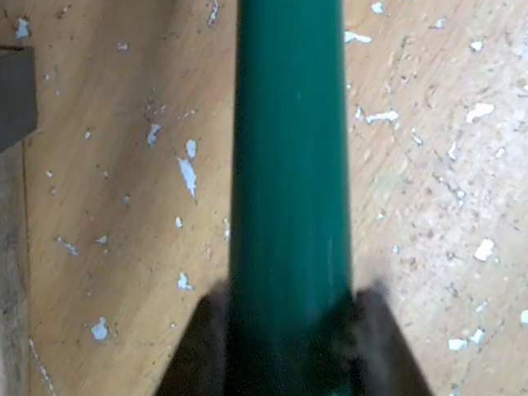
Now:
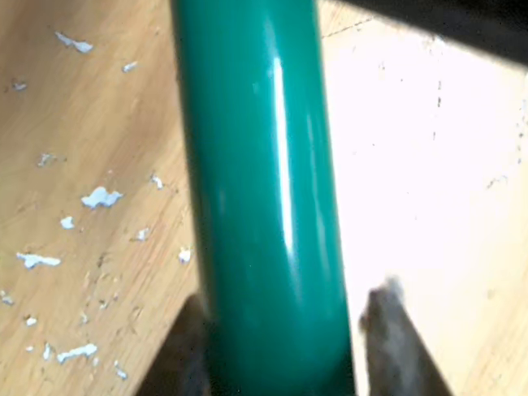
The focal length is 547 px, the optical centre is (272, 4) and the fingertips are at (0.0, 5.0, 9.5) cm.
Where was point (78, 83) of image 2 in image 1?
out of view
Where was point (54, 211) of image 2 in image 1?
out of view
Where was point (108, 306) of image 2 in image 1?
[409, 81]
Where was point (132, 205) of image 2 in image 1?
out of view
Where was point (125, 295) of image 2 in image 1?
[423, 74]
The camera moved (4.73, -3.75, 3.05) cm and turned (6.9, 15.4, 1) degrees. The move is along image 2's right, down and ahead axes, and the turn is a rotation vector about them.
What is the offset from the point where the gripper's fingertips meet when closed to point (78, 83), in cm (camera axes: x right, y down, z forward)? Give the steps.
In image 1: out of view, so can't triangulate
Depth ≈ 16.5 cm
Right of the camera ≈ -5.9 cm
Down from the camera ≈ 2.2 cm
Offset = (right, down, depth) − fingertips = (-5.9, 2.2, 16.5) − (0.0, 5.0, 9.5) = (-5.9, -2.8, 7.0) cm
Is that point where the fingertips would close? no
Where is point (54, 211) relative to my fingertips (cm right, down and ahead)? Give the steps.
In image 1: out of view, so can't triangulate
Depth ≈ 16.5 cm
Right of the camera ≈ -6.6 cm
Down from the camera ≈ 5.8 cm
Offset = (right, down, depth) − fingertips = (-6.6, 5.8, 16.5) − (0.0, 5.0, 9.5) = (-6.6, 0.8, 7.0) cm
Is that point where the fingertips would close? no
